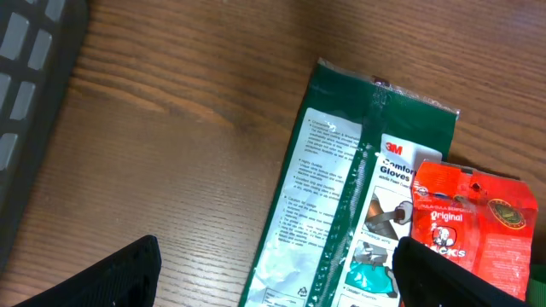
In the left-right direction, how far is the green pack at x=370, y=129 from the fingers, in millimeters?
Maybe 87 millimeters right.
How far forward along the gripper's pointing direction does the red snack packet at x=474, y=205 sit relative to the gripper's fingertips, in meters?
Roughly 0.115 meters.
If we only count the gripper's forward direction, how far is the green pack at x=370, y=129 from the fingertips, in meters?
About 0.159 meters.
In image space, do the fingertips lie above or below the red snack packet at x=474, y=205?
The fingertips appear below the red snack packet at x=474, y=205 in the frame.
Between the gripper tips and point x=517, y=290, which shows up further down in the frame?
Point x=517, y=290 is further down in the frame.
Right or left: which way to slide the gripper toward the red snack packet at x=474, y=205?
Going by the photo, right.
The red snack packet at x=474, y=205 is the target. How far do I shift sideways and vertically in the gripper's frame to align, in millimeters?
Move the gripper 168 millimeters right and 67 millimeters down.
